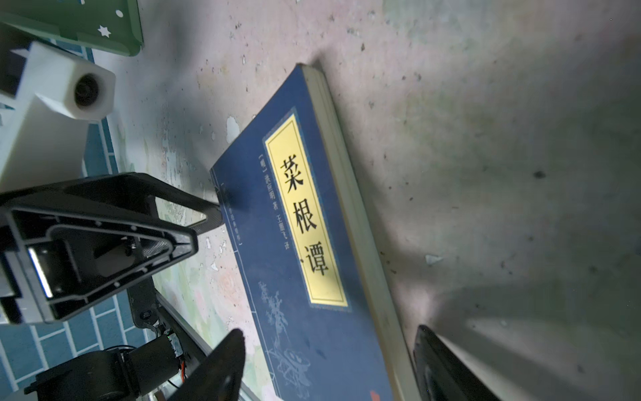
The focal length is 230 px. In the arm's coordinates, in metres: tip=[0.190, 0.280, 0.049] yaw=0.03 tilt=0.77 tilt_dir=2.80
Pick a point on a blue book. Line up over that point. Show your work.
Blue book: pixel (335, 348)
Spot straight below the gripper: (348, 317)
Gap right in the image ≈ -0.008 m
Gap up in the image ≈ -0.022 m
Image right, in the arm's axes = (cos(yaw), sin(yaw)) = (cos(0.03), sin(0.03)) = (1.000, 0.030)
Image up, in the arm's axes = (-sin(yaw), cos(yaw)) = (-0.030, 1.000)
Move = gap right · image right + gap up · image up = -0.008 · (1.000, 0.030) + (-0.022) · (-0.030, 1.000) = (-0.007, -0.022) m
New position = tip + move = (0.190, 0.280) + (-0.007, -0.022) = (0.183, 0.258) m
Distance to move = √((-0.007)² + (-0.022)²) = 0.023 m
Lined up before moving (within 0.02 m)? 0.023 ≥ 0.02, so no
